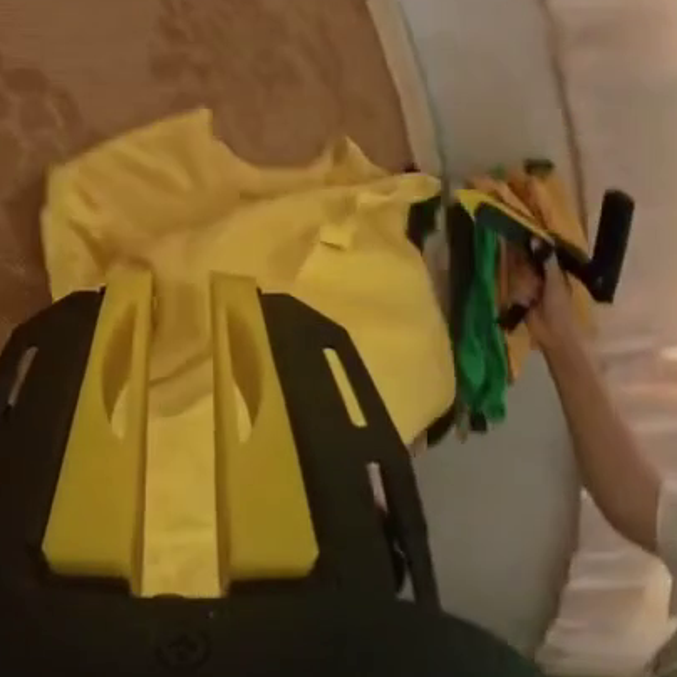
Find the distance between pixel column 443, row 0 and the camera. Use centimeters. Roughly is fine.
64 cm
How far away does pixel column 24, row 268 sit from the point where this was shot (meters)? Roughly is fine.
0.20 m
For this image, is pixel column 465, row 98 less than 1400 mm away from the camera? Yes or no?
Yes
